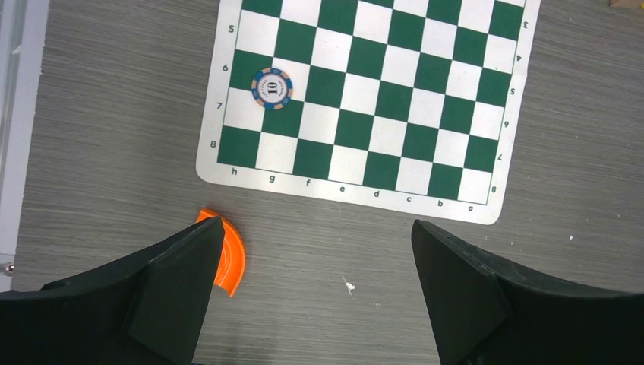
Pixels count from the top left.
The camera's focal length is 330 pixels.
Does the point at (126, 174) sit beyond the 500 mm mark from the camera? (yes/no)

No

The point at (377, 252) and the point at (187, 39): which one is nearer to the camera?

The point at (187, 39)

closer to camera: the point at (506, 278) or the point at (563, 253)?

The point at (506, 278)

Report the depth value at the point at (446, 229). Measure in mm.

365 mm

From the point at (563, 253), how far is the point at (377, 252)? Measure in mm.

235 mm

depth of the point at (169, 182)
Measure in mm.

315 mm

